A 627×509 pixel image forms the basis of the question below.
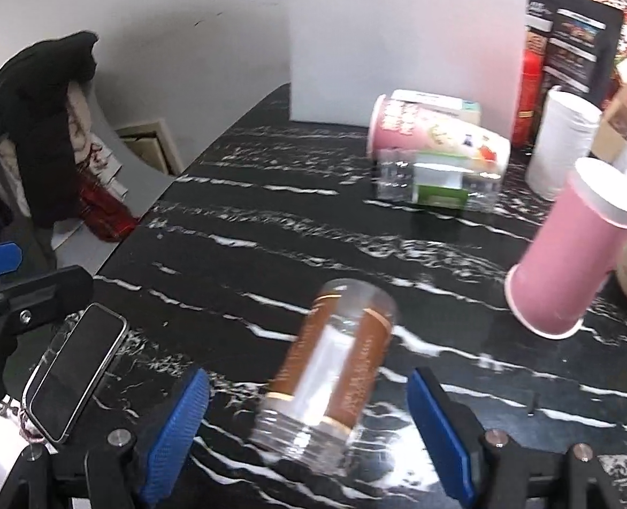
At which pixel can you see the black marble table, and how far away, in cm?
(288, 255), 32.3 cm

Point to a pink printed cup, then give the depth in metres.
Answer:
(437, 132), 0.340 metres

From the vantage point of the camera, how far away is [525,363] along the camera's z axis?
8.56 inches

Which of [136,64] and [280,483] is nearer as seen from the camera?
[280,483]

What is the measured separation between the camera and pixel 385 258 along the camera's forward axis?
307 millimetres

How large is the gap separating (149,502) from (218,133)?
37.54 inches

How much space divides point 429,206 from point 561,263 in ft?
0.582

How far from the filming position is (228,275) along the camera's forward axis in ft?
1.032

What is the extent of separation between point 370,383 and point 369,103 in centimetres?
41.7

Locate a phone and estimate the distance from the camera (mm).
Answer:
(74, 372), 247 mm

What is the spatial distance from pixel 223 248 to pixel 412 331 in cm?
20.8

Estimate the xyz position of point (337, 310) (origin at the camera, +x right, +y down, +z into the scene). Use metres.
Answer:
(0.015, 0.035, 0.203)

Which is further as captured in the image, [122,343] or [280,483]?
[122,343]

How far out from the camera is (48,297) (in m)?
0.090

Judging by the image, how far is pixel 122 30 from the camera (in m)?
0.685

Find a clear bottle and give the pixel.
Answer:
[437, 180]

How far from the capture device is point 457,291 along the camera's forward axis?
0.273m

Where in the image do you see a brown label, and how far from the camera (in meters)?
[359,369], 0.183 meters

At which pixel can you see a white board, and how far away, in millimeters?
(405, 52), 385 millimeters

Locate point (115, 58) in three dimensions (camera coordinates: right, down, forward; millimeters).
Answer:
(-618, -641, 768)

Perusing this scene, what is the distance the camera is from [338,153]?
1.448 ft

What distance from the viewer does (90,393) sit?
23.5 cm

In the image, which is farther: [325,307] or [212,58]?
[212,58]
